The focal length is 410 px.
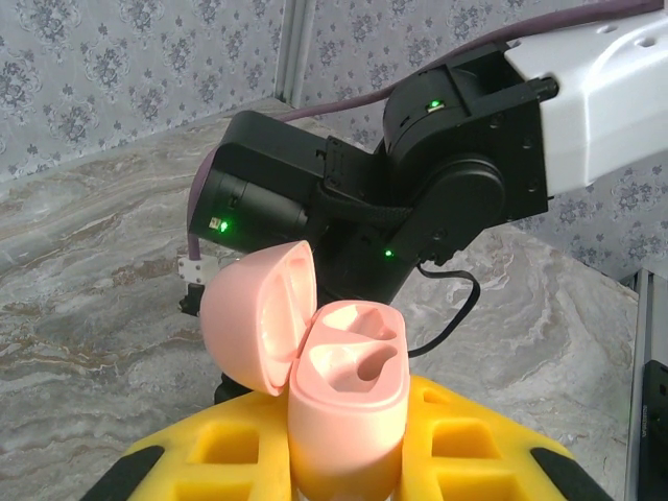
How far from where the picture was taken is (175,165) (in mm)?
578

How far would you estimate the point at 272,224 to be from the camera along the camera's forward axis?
0.201m

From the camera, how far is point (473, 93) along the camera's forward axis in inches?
6.90

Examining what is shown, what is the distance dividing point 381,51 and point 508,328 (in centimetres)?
52.4

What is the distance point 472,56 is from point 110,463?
0.355m

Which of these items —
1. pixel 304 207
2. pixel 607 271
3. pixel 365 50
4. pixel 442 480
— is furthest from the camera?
pixel 365 50

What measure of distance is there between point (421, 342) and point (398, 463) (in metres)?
0.393

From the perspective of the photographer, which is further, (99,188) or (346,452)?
(99,188)

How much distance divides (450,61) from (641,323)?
0.538 metres

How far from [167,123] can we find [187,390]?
1.566 ft

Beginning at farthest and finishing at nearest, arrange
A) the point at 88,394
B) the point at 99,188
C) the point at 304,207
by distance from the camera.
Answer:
1. the point at 99,188
2. the point at 88,394
3. the point at 304,207

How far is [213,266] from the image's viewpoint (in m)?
0.301

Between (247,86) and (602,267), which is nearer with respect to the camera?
(602,267)

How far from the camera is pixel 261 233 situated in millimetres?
203

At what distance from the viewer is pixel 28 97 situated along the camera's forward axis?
1.564 ft

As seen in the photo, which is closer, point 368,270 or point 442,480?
point 442,480

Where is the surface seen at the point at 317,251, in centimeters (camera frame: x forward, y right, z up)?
(23.2, -1.2, 0.0)

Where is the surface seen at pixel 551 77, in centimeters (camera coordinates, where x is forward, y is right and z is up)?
(15.9, 8.3, 6.8)

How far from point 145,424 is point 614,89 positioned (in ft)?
1.205

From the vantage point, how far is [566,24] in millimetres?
185

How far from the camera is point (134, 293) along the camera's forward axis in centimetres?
40.7

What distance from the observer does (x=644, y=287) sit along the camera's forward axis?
0.617 metres

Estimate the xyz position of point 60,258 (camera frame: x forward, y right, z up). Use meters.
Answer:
(0.419, -0.288, -0.007)
